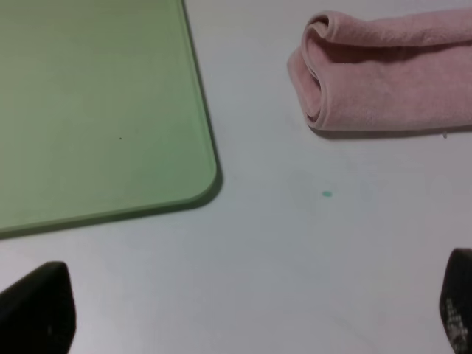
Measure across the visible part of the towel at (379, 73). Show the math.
Actual span: about 9.5 cm
Edges: (379, 19), (381, 130)
Span in pixels = sqrt((381 - 379)^2 + (130 - 19)^2) = 111 px
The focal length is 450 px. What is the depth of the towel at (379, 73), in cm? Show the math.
Depth = focal length * actual span / span in pixels = 450 * 9.5 / 111 = 38.5 cm
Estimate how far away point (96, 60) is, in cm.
41.2
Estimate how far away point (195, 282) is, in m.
0.322
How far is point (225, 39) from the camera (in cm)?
44.0
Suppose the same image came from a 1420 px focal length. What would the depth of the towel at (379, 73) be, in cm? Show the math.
Depth = focal length * actual span / span in pixels = 1420 * 9.5 / 111 = 121.5 cm
